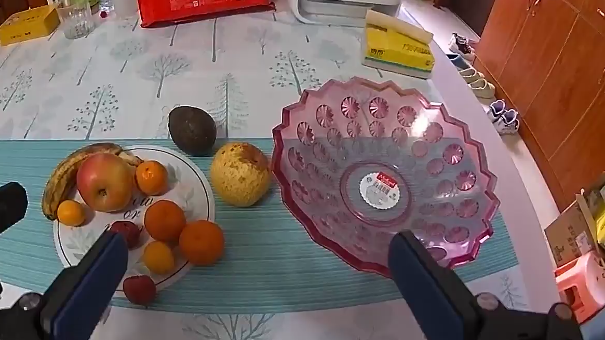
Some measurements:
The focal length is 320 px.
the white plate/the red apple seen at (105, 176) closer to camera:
The red apple.
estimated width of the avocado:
6 cm.
